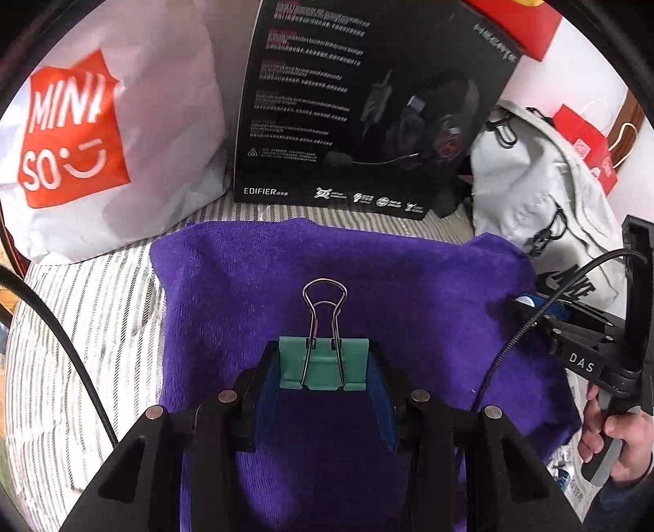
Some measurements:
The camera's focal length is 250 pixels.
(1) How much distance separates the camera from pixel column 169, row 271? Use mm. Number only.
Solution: 125
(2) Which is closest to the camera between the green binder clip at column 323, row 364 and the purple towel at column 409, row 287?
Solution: green binder clip
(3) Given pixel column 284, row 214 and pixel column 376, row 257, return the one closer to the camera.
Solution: pixel column 376, row 257
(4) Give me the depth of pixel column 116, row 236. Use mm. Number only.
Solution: 132
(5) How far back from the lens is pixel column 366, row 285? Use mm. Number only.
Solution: 187
